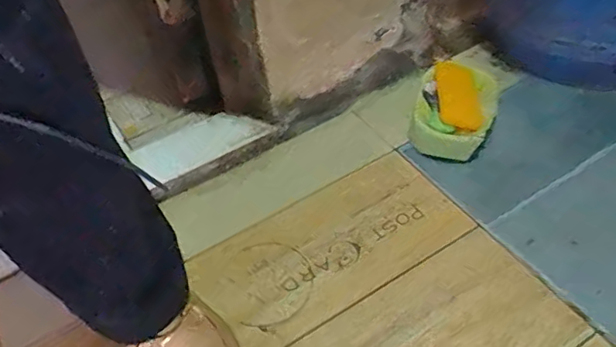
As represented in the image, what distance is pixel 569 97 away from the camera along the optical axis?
2.313ft

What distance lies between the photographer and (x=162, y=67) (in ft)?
2.423

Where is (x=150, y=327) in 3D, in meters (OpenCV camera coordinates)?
(-0.131, 0.128, 0.458)

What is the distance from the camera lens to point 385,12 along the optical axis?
64.3 centimetres

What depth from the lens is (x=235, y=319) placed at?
1.739 feet

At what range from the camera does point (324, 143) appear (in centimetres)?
69.5

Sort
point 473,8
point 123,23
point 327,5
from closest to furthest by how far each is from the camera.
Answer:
1. point 327,5
2. point 123,23
3. point 473,8

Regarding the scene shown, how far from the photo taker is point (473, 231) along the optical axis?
587mm

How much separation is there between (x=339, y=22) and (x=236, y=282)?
299 millimetres

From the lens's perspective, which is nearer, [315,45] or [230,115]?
[315,45]

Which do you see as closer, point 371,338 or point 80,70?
point 80,70

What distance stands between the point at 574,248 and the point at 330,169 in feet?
0.917

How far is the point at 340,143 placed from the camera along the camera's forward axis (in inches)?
27.17

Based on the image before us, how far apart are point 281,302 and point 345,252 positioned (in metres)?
0.085

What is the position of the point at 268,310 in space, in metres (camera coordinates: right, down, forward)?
(-0.039, 0.133, 0.538)

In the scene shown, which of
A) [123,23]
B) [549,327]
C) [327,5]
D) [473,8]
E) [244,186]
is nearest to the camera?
[549,327]

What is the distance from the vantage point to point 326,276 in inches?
22.00

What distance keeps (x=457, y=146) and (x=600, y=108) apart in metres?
0.206

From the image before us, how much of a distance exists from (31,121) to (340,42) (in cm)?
35.8

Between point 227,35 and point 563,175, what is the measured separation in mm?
412

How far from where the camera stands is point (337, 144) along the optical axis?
69.1 cm

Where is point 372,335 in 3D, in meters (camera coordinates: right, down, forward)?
(0.061, 0.152, 0.517)

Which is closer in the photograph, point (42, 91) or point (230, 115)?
point (42, 91)
